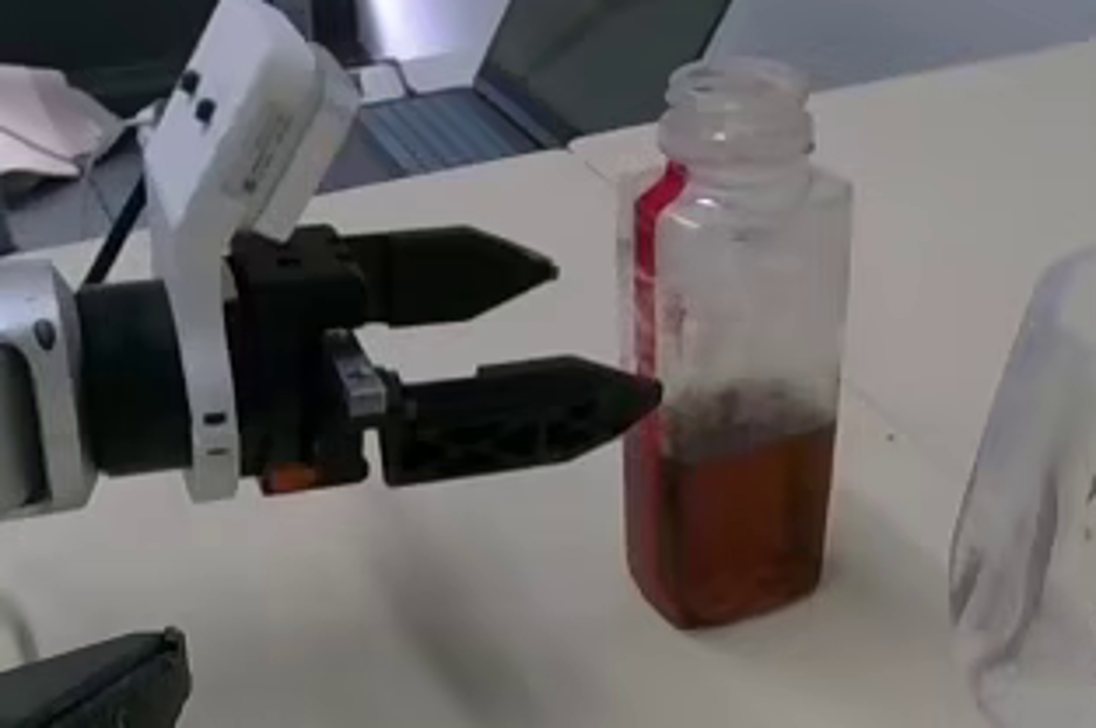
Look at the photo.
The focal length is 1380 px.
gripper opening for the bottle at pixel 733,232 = 2.3 in
